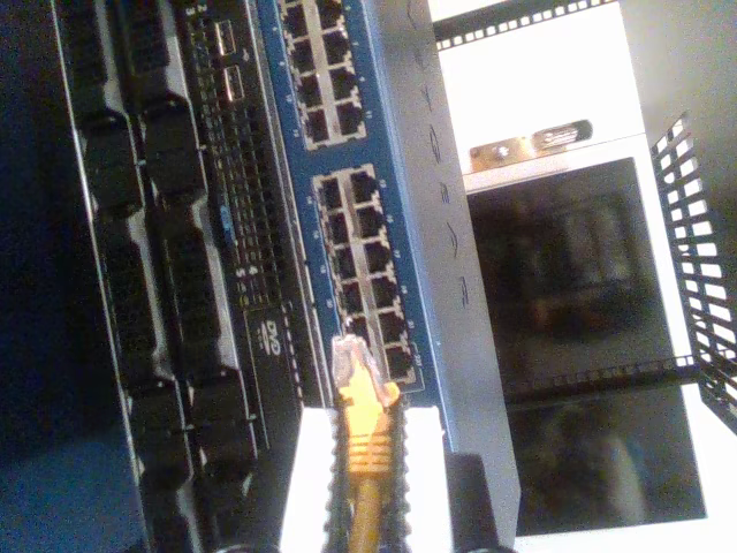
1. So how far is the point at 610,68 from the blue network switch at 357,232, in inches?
approx 27.7 inches
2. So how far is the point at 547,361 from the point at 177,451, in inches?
approx 29.9 inches
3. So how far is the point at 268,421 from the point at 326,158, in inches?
approx 4.2 inches
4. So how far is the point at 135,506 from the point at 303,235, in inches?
approx 5.1 inches
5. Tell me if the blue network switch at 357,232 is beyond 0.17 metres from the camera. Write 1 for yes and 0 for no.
1
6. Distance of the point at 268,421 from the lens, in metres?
That's 0.274 metres.
